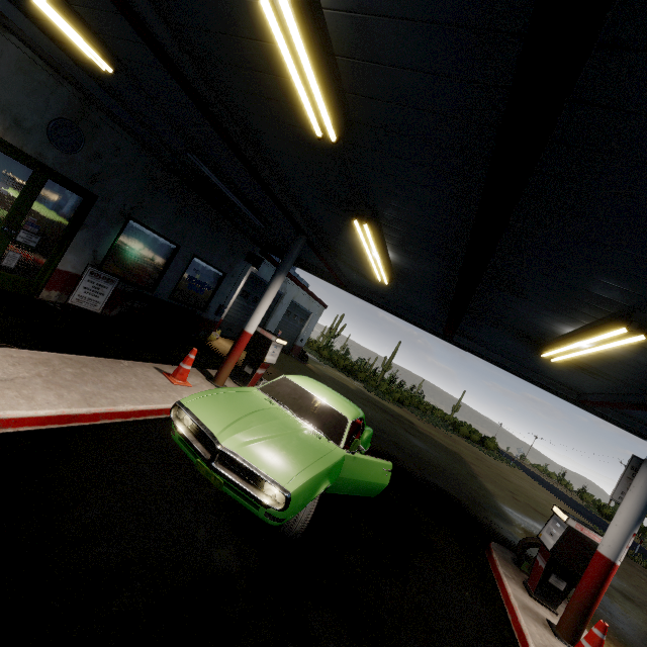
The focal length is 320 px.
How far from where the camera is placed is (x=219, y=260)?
35.7 ft

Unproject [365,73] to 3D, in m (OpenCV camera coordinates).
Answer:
(0.33, -1.95, 2.52)

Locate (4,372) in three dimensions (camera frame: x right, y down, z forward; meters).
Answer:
(-3.63, 0.56, 3.68)

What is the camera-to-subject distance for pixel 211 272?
10914 millimetres

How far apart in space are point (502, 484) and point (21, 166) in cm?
2439

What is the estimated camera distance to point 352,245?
269 inches

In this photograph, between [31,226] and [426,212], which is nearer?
[426,212]

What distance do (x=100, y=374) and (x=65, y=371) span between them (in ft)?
1.62

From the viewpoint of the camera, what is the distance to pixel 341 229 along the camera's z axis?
6305 mm

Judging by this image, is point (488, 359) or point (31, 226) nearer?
point (31, 226)

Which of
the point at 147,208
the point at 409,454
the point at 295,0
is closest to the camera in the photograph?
the point at 295,0

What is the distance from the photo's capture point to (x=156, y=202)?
812cm

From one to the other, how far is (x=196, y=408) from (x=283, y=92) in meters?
3.59

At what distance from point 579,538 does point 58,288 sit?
11227 millimetres

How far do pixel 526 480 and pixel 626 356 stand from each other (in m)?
33.5

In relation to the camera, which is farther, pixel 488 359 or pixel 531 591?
pixel 488 359

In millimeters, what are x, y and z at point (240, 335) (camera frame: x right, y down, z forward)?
(-1862, 260, 7223)

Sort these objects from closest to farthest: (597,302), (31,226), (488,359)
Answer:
(597,302) < (31,226) < (488,359)

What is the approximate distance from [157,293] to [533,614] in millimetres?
10673

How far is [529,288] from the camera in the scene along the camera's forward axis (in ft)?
14.5

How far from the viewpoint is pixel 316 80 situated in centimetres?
270

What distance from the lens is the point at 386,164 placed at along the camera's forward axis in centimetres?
349

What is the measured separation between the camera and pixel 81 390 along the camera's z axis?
4164 millimetres
